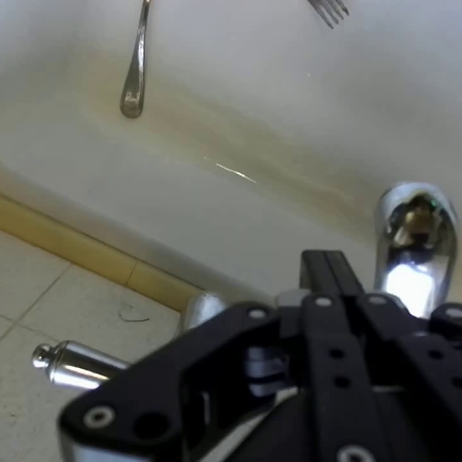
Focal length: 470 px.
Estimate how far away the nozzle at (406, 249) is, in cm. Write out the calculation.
Actual span ~ 2.8 cm
Edges: (376, 249), (457, 251)
Span in pixels = sqrt((457 - 376)**2 + (251 - 249)**2) = 81 px
Depth = focal length * actual span / span in pixels = 470 * 2.8 / 81 = 16.2 cm
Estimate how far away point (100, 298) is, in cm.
40.1
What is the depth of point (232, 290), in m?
0.443
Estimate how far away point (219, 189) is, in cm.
53.6
